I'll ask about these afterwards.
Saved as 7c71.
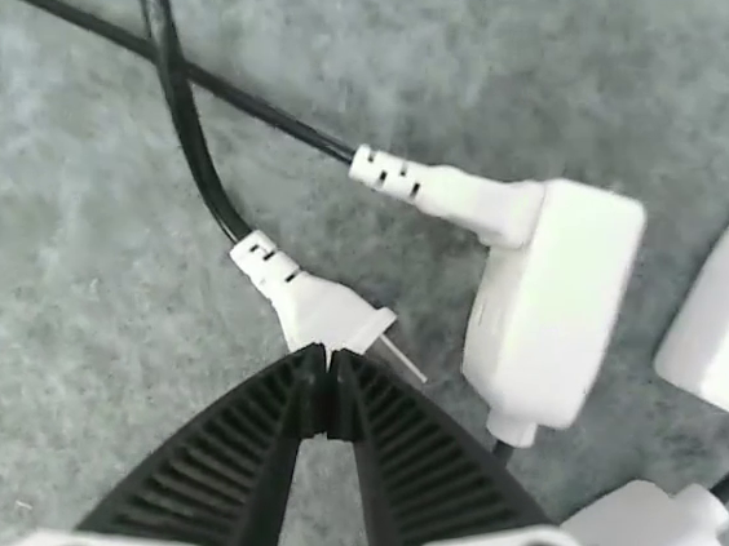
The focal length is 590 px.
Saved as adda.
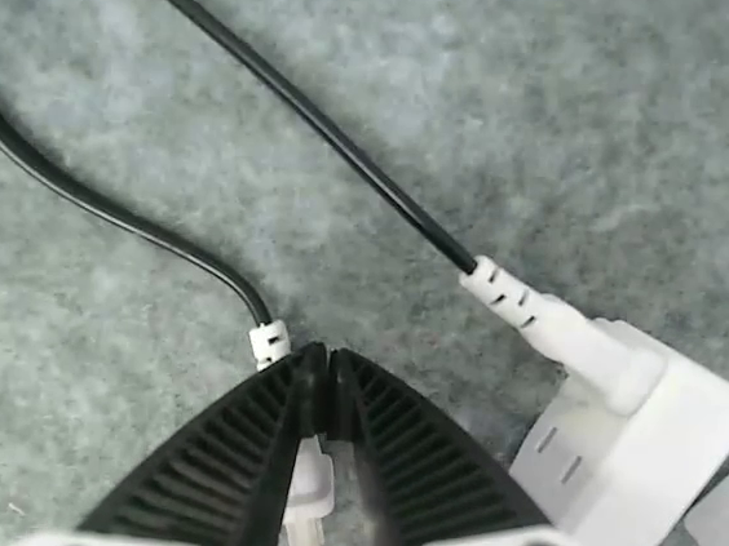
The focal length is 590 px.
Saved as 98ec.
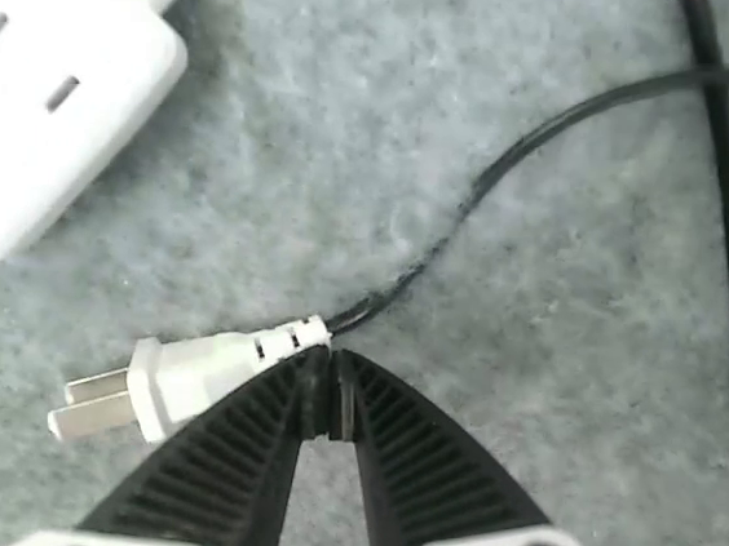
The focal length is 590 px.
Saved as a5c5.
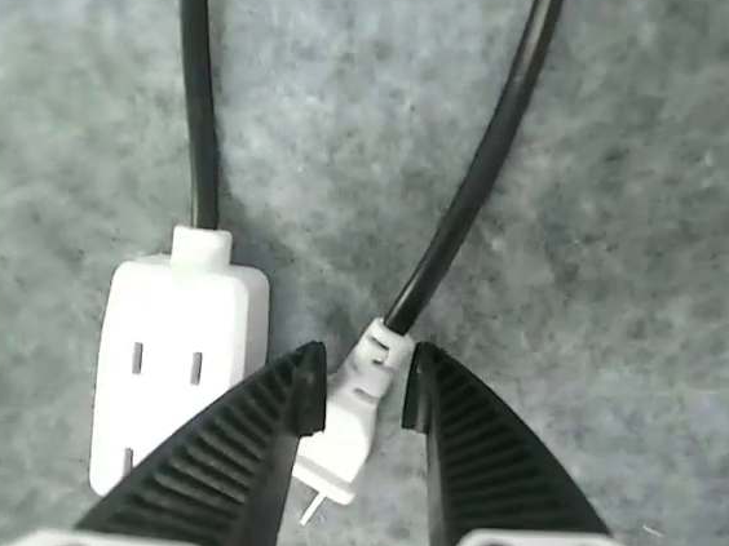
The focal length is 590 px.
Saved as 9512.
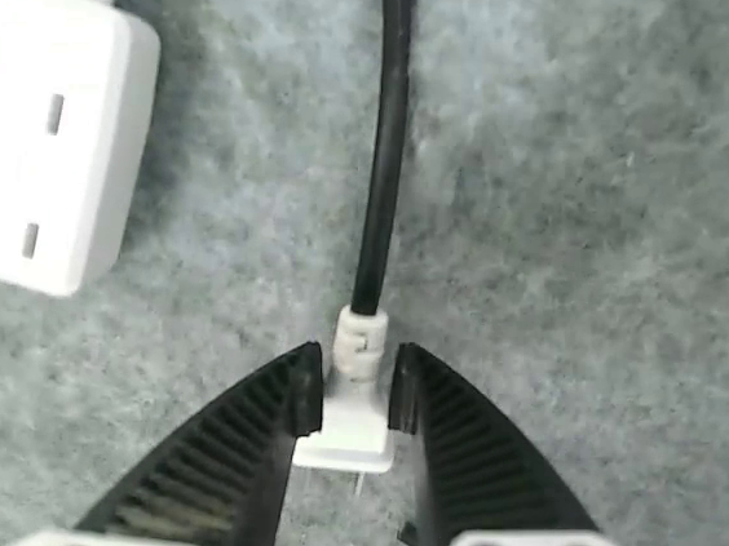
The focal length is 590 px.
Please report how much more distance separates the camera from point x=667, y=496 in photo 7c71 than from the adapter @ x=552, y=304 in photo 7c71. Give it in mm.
31
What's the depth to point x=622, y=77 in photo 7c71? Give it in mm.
139
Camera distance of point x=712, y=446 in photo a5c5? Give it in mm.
130
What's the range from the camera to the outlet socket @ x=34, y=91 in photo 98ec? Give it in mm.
96
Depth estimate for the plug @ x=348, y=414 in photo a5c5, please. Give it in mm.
132
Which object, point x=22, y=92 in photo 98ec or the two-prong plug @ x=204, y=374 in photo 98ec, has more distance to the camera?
two-prong plug @ x=204, y=374 in photo 98ec
